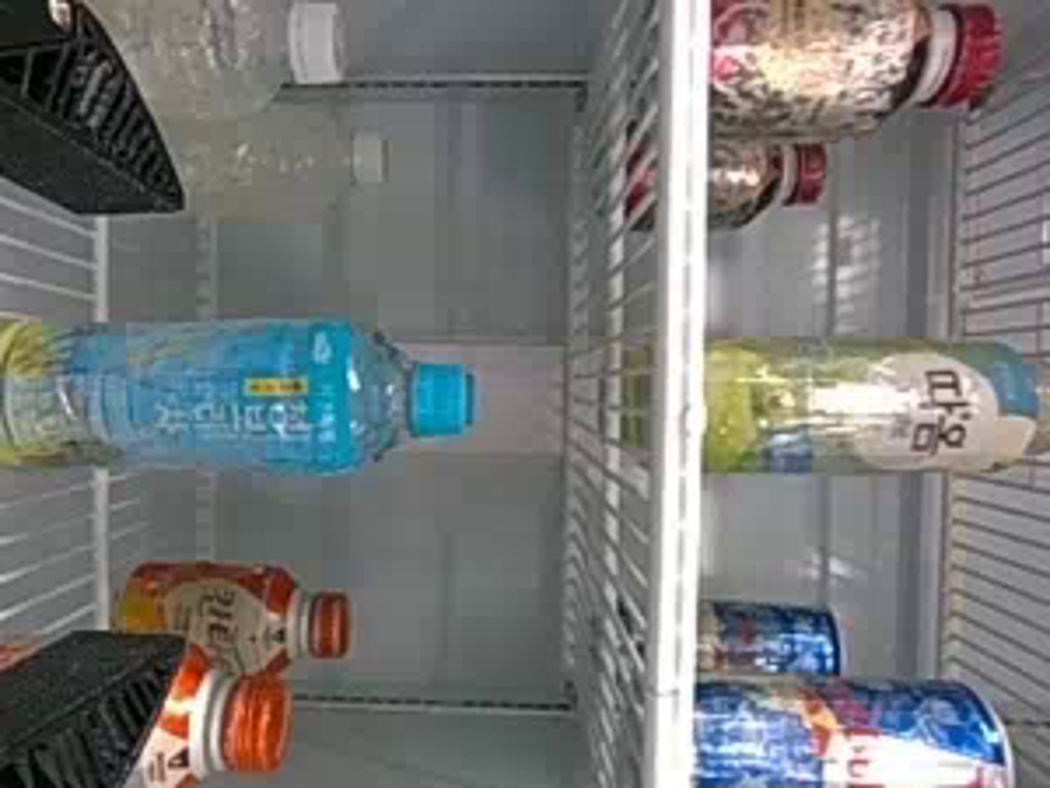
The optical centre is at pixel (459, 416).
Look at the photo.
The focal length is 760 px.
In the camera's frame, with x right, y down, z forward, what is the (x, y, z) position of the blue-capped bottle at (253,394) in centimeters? (-8.1, -0.9, 29.8)
